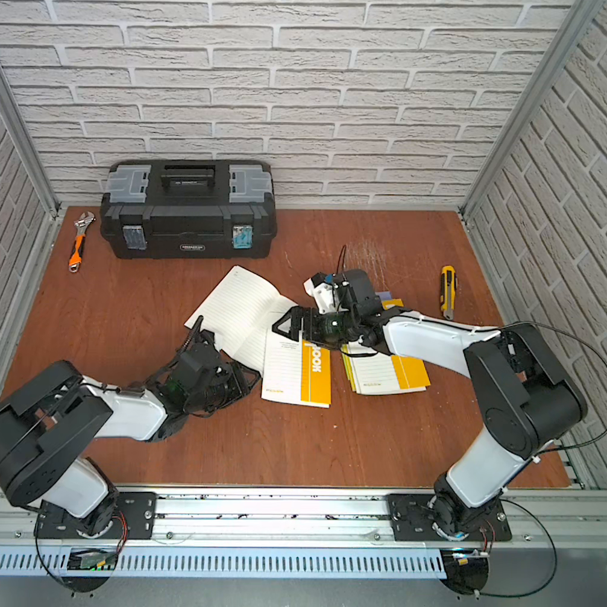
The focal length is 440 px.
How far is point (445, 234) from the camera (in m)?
1.183
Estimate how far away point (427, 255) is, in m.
1.131
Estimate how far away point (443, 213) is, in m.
1.233
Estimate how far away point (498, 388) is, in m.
0.479
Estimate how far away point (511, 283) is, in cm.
108.3
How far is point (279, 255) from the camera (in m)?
1.132
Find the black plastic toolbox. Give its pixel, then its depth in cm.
(150, 208), 98.0 cm
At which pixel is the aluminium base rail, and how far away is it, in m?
(207, 548), 0.731 m
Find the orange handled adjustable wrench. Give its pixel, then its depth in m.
(76, 253), 1.108 m
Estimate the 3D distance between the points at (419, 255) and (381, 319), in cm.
49.8
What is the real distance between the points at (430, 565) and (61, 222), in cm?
112.0
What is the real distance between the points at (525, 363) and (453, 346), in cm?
8.2
